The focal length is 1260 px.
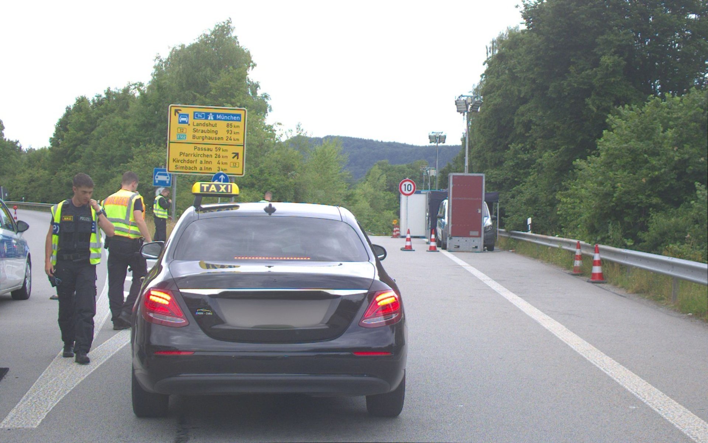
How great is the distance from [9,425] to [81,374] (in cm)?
248

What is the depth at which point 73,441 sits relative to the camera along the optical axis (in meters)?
7.83

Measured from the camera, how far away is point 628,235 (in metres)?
26.7

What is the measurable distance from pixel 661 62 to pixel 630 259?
26.6 m

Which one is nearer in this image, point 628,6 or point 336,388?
point 336,388

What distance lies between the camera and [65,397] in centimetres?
958

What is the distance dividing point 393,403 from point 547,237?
32197mm

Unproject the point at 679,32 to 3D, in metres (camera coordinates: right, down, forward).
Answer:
(10.88, -6.09, 41.99)

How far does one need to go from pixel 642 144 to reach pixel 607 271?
278cm

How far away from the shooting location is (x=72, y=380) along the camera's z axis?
34.3ft

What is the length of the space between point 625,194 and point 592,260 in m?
2.08

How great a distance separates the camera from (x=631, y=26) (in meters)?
42.7

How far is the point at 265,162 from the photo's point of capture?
65599mm

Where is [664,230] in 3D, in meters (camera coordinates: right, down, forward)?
(6.17, 0.27, 24.95)

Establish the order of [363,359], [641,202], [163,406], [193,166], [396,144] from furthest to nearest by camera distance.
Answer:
[193,166], [396,144], [641,202], [163,406], [363,359]

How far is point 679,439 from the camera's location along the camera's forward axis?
27.0 feet

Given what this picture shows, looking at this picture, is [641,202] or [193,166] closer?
[641,202]

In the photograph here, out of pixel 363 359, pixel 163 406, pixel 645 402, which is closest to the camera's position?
pixel 363 359

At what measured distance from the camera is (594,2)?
43327 millimetres

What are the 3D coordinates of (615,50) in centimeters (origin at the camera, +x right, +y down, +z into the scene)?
(887, -555, 4251)

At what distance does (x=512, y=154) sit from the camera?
6230cm

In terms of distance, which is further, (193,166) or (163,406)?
(193,166)

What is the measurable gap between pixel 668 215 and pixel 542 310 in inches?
324
